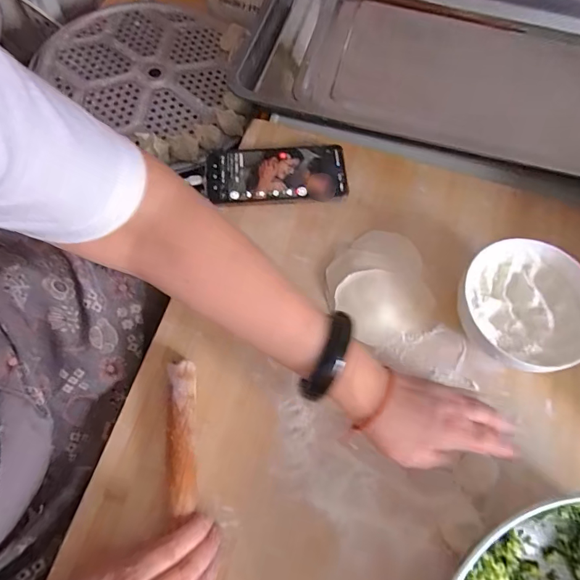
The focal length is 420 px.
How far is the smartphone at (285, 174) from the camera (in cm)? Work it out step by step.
Edges: (205, 179), (345, 172)
Actual span across the line of sight ≈ 16.7 cm
Apparent span = sqrt((345 - 205)^2 + (179 - 172)^2) = 140 px
Depth = focal length * actual span / apparent span = 420 * 16.7 / 140 = 50.1 cm
